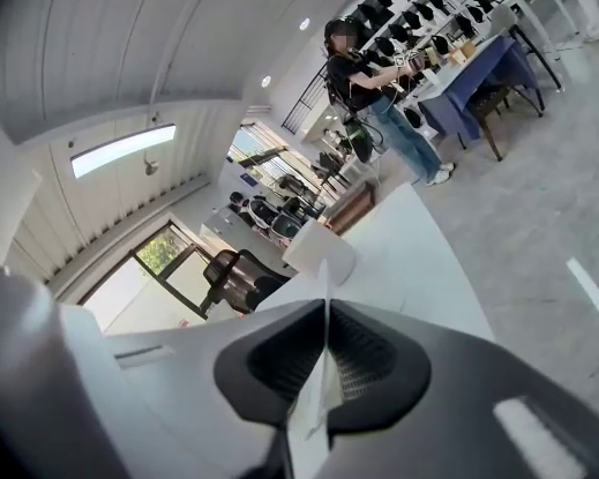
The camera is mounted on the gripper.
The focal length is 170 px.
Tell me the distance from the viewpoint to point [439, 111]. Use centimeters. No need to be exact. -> 81cm from the camera.
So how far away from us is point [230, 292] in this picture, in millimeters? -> That's 1423mm.
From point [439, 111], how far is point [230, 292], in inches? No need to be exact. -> Looks like 86in.
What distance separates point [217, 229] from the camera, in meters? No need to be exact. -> About 2.83m from the camera.
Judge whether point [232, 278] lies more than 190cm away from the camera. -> no
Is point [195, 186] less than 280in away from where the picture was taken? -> yes
